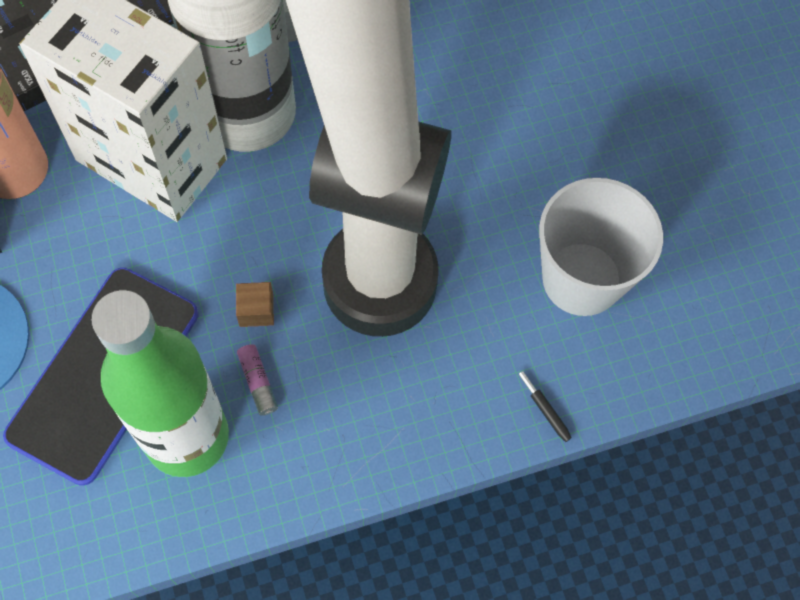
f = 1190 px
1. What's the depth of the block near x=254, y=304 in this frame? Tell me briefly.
I'd estimate 84.8 centimeters.
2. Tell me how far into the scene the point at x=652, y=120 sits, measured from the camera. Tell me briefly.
93.9 centimeters or so.
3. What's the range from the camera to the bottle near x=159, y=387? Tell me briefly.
Somewhere near 67.8 centimeters.
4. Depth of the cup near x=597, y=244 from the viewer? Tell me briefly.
Approximately 88.9 centimeters.
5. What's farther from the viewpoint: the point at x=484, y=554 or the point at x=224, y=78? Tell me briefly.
The point at x=484, y=554 lies farther out.
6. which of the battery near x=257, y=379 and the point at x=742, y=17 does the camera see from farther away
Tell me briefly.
The point at x=742, y=17.
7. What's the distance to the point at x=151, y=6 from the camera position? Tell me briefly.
It's about 94.2 centimeters away.
